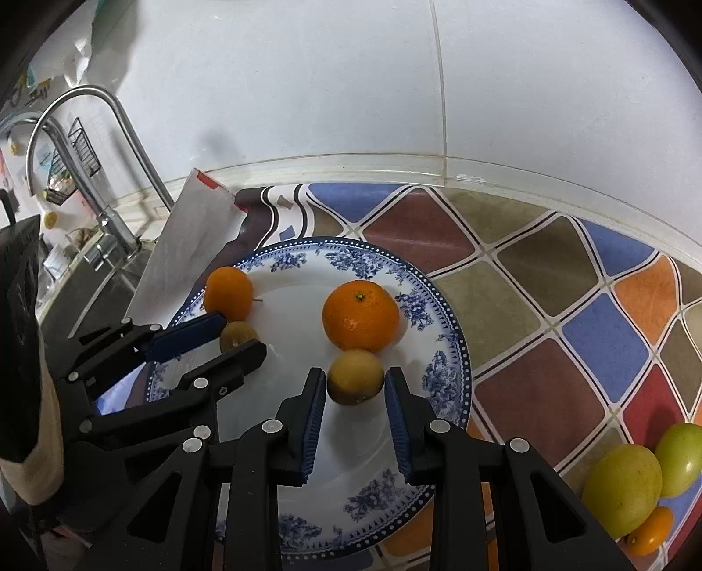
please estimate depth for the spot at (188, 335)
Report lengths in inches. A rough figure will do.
Approximately 6 inches.
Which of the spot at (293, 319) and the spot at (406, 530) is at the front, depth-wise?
The spot at (406, 530).
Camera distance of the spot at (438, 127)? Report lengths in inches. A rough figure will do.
Approximately 6 inches.
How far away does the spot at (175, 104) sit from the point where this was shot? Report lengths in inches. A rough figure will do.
Approximately 8 inches.
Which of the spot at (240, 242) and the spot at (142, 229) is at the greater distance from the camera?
The spot at (142, 229).
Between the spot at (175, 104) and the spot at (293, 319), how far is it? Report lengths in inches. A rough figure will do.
Approximately 11 inches.
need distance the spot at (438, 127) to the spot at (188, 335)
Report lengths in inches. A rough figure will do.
Approximately 9 inches.
